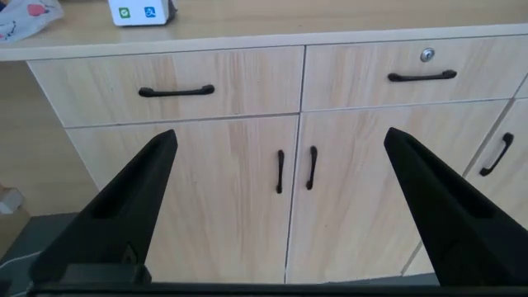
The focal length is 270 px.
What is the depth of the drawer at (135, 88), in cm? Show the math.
True span ≈ 44.6 cm
Edge pixels: (46, 94), (300, 79)
Span in the image = √((300 - 46)² + (94 - 79)²) = 254 px
Depth = focal length × true span / span in the image = 270 × 44.6 / 254 = 47.4 cm
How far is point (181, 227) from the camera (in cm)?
76.3
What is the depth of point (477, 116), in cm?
59.6
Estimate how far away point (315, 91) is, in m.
0.51
